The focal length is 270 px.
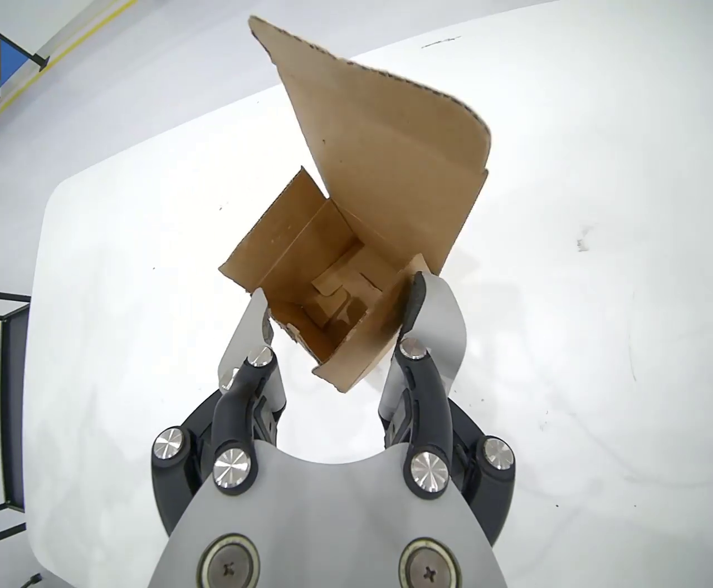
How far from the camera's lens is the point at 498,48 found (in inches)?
8.49

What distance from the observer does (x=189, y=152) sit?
318 mm

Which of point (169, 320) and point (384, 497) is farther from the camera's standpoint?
point (169, 320)

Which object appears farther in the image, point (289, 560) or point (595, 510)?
point (595, 510)

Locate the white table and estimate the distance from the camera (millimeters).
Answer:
(558, 221), 184 millimeters

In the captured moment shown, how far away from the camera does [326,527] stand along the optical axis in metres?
0.05

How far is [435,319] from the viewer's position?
0.318 feet

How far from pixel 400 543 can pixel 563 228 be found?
22.4 centimetres

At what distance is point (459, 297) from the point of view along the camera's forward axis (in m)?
0.20

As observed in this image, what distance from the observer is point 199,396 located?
0.853 feet

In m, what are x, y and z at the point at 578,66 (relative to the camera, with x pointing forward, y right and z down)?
(0.191, 0.200, -0.184)

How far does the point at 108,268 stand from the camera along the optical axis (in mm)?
329

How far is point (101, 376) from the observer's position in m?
0.30

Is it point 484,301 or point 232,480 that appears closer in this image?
point 232,480

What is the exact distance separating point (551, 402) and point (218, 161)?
382mm

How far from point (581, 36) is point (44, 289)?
694 millimetres

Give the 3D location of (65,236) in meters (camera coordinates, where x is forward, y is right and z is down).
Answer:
(0.370, -0.393, -0.075)

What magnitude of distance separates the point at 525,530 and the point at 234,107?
0.47m

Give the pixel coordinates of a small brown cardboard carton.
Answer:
[334, 263]
